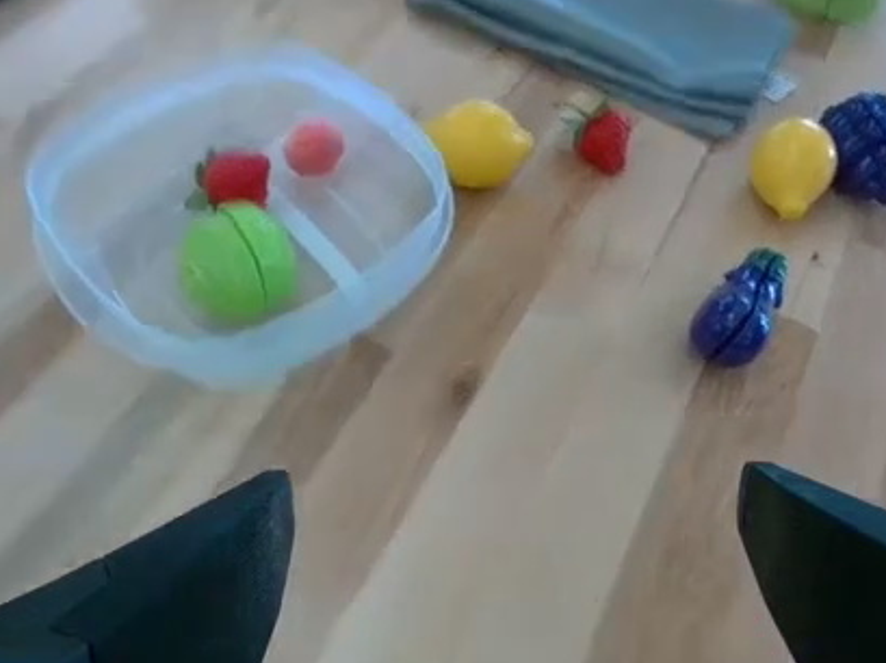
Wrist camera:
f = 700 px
<question>What distance is the green toy fruit at <237, 269> from the camera at?</question>
<answer>30.0 cm</answer>
<question>Could you tell me the width of the green toy fruit at <237, 269>?</question>
<answer>4.9 cm</answer>
<question>Where along the depth axis is the red strawberry at <603, 133>, counting from the camera?</question>
<answer>38.5 cm</answer>
<question>Compare the yellow toy lemon at <796, 150> with the purple toy eggplant at <733, 323>: which one is closer to the camera?</question>
<answer>the purple toy eggplant</answer>
<question>Width across the purple toy eggplant at <733, 323>, please.</question>
<answer>3.0 cm</answer>
